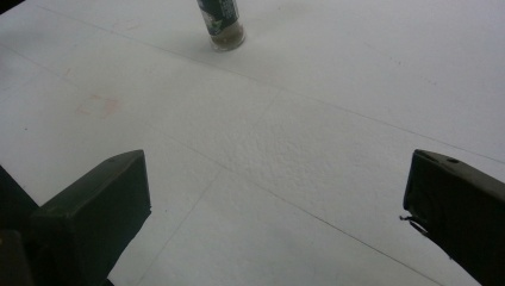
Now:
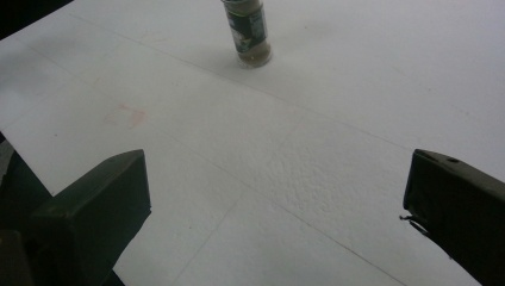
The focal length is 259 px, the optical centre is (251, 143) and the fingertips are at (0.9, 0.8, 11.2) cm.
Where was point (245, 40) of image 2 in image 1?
[216, 21]
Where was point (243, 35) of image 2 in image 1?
[214, 16]
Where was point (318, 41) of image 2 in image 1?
[291, 21]
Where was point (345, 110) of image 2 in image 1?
[319, 86]
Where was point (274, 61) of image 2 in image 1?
[248, 43]
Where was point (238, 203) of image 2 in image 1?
[214, 183]
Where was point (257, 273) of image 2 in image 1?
[233, 250]
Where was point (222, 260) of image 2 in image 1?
[198, 240]
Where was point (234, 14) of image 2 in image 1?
out of view
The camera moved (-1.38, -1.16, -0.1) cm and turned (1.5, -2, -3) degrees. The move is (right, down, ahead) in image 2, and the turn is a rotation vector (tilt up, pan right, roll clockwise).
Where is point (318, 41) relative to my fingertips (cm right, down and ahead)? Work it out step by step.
Match in image 1: (291, 21)
Lens distortion: small
Without the rotation = (291, 21) rotated by (-1.5, 2, 3) degrees = (306, 31)
Disparity in x = 306 − 318 = -12 px
Pixels from centre = 306 − 251 = 55 px
Depth = (focal length × move right − pixels from centre × move ahead) ÷ disparity = (259 × (-1.38) − 55 × (-0.1)) ÷ (-12) = (-357.42 − (-5.5)) ÷ (-12) = -351.92 ÷ (-12) = 29.3 cm
Right of the camera ≈ 7.6 cm
Down from the camera ≈ -11.7 cm
Offset = (right, down, depth) − fingertips = (7.6, -11.7, 29.3) − (0.9, 0.8, 11.2) = (6.7, -12.5, 18.1) cm
Between the fingers? no
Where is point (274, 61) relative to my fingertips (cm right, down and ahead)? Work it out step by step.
Match in image 1: (248, 43)
Lens distortion: small
Without the rotation = (248, 43) rotated by (-1.5, 2, 3) degrees = (262, 51)
Disparity in x = 262 − 274 = -12 px
Pixels from centre = 262 − 251 = 11 px
Depth = (focal length × move right − pixels from centre × move ahead) ÷ disparity = (259 × (-1.38) − 11 × (-0.1)) ÷ (-12) = (-357.42 − (-1.1)) ÷ (-12) = -356.32 ÷ (-12) = 29.7 cm
Right of the camera = (x − centre x) × depth ÷ focal length = (274 − 251) × 29.7 ÷ 259 = 2.6 cm
Down from the camera = (y − centre y) × depth ÷ focal length = (61 − 143) × 29.7 ÷ 259 = -9.4 cm
Offset = (right, down, depth) − fingertips = (2.6, -9.4, 29.7) − (0.9, 0.8, 11.2) = (1.7, -10.2, 18.5) cm
Between the fingers? no
